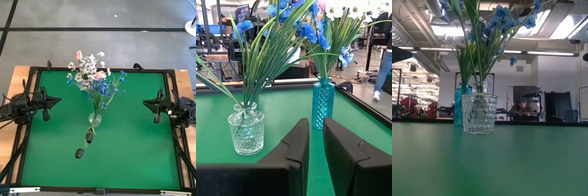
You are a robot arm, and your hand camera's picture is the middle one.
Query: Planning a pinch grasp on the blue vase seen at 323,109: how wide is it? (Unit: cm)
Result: 5.1 centimeters.
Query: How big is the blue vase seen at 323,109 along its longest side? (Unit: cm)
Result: 13.2 centimeters.
